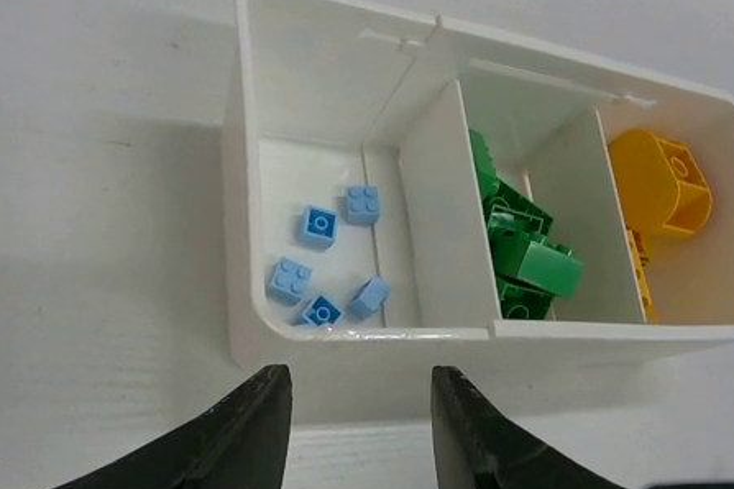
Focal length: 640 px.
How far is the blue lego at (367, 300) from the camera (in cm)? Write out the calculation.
Physical size ≈ 2.2 cm
Edges: (353, 315), (385, 282)
Size in the image = √((385 − 353)² + (315 − 282)²) = 46 px
Distance from the camera = focal length × physical size / size in the image = 640 × 2.2 / 46 = 30.6 cm
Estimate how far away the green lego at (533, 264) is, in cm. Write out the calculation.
Physical size ≈ 2.3 cm
Edges: (526, 285), (543, 239)
Size in the image = √((543 − 526)² + (285 − 239)²) = 49 px
Distance from the camera = focal length × physical size / size in the image = 640 × 2.3 / 49 = 30.0 cm
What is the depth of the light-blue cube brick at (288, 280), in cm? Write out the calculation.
Physical size ≈ 2.0 cm
Edges: (280, 301), (296, 262)
Size in the image = √((296 − 280)² + (301 − 262)²) = 42 px
Distance from the camera = focal length × physical size / size in the image = 640 × 2.0 / 42 = 30.5 cm
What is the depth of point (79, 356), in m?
0.258
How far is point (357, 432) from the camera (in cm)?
30.0
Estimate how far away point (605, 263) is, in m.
0.331
